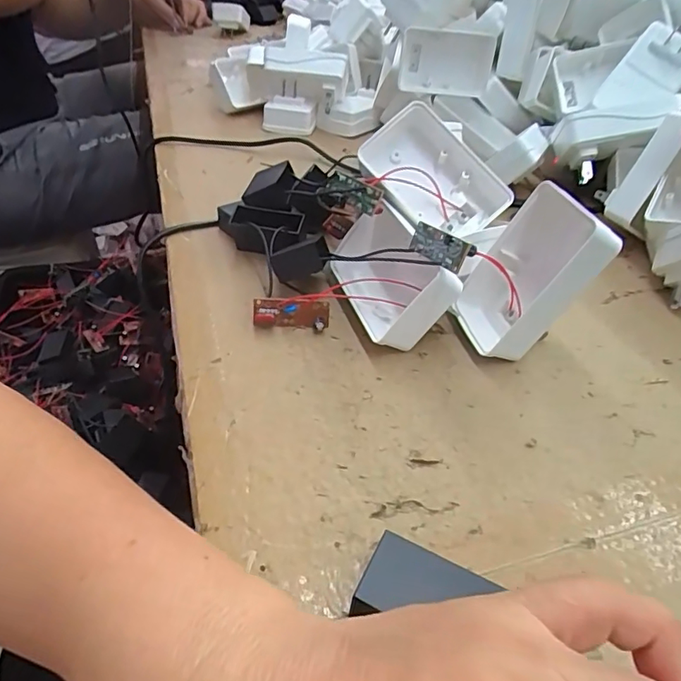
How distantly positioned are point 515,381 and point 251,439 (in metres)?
0.15

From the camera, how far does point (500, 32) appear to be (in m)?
0.51

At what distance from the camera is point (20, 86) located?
0.88 metres

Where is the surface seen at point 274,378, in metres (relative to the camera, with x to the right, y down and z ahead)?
(-0.035, 0.020, 0.275)

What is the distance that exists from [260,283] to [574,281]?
0.19m

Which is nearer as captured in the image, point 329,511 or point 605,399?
point 329,511

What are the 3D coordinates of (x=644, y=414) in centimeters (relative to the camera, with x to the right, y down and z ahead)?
(16.0, 3.9, 27.2)

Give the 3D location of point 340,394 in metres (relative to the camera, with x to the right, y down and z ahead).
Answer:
(0.000, 0.028, 0.269)

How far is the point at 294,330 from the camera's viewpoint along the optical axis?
12.11 inches

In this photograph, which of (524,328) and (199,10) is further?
(199,10)

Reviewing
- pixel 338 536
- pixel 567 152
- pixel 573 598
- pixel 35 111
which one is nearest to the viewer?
pixel 573 598

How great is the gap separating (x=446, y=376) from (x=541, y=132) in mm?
316

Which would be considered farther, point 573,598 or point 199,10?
point 199,10

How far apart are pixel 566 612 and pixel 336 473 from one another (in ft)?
0.40

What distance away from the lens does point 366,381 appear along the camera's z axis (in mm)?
278

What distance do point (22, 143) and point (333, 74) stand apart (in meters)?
0.62

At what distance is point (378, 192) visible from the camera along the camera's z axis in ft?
0.99

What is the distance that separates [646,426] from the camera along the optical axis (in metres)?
0.27

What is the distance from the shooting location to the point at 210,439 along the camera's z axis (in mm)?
241

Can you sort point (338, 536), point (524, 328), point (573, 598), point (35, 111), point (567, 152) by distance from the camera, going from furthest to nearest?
point (35, 111)
point (567, 152)
point (524, 328)
point (338, 536)
point (573, 598)

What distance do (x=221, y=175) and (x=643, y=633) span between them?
496 millimetres

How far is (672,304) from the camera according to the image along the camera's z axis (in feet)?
1.15

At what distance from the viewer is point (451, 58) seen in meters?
0.53
